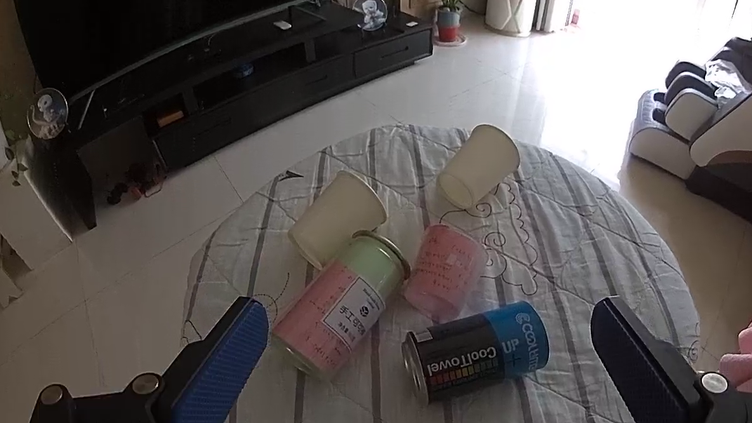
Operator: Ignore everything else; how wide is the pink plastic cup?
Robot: around 61 mm
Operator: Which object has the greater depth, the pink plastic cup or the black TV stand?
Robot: the black TV stand
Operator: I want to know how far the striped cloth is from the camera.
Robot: around 300 mm
